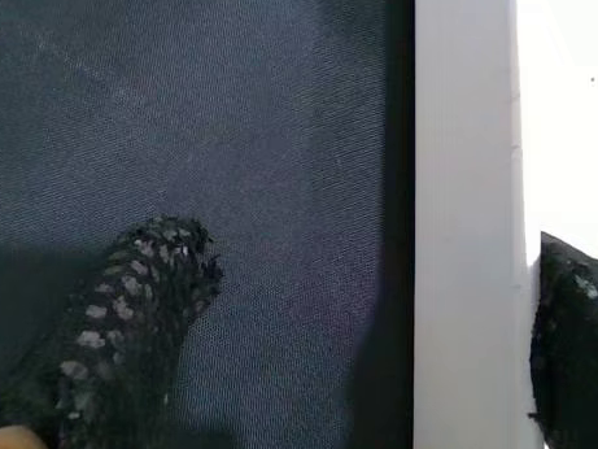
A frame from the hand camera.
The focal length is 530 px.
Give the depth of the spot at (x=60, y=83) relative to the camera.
12.0 cm
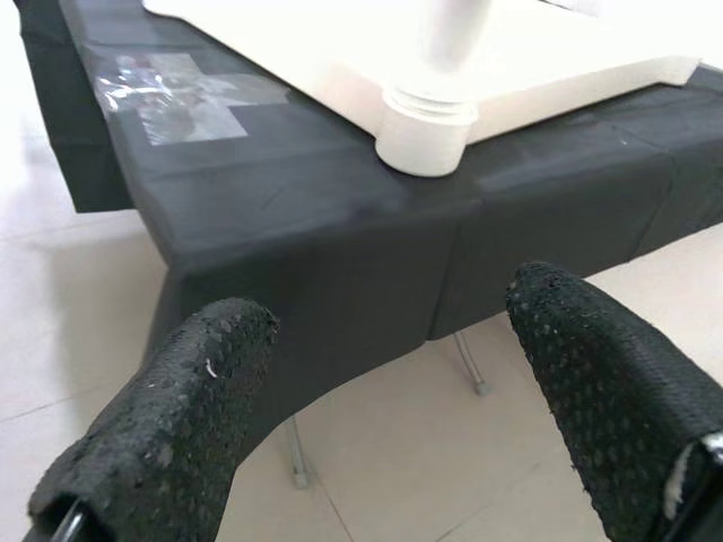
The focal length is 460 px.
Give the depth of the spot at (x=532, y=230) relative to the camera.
31.1 cm
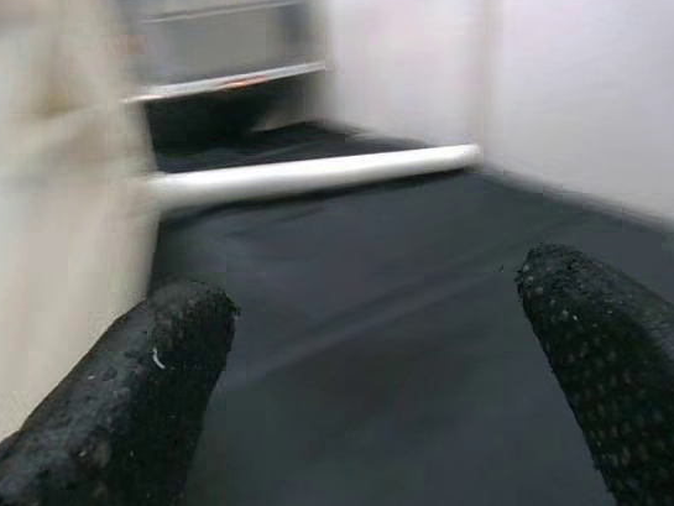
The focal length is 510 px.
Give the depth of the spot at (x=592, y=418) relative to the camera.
7.5 cm
